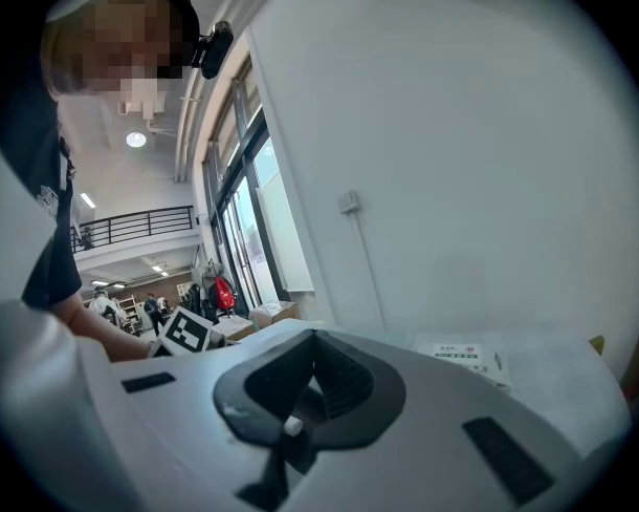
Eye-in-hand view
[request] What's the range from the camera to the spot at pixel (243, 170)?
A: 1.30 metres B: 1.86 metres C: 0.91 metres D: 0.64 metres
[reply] B
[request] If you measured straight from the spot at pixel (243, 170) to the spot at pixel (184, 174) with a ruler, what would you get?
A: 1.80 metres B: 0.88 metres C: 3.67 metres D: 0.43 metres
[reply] C
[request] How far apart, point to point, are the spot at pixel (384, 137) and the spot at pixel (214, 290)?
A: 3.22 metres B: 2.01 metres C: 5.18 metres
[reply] A
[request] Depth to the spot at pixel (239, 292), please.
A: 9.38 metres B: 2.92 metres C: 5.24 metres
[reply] B
